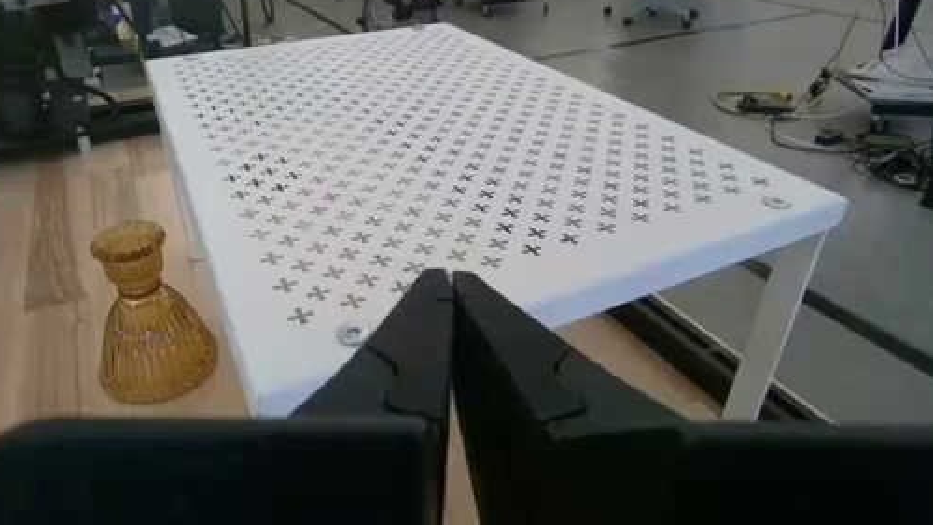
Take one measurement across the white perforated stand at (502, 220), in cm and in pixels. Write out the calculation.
True size ≈ 25.5 cm
Edges: (186, 218), (837, 223)
Apparent size = √((837 - 186)² + (223 - 218)²) = 651 px
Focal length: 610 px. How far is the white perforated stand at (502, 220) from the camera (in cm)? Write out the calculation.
Depth = focal length · true size / apparent size = 610 · 25.5 / 651 = 23.9 cm
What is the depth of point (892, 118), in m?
2.769
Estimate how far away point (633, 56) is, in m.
3.626
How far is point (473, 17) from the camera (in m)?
4.378
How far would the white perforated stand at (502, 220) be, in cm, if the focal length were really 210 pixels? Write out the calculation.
Depth = focal length · true size / apparent size = 210 · 25.5 / 651 = 8.2 cm
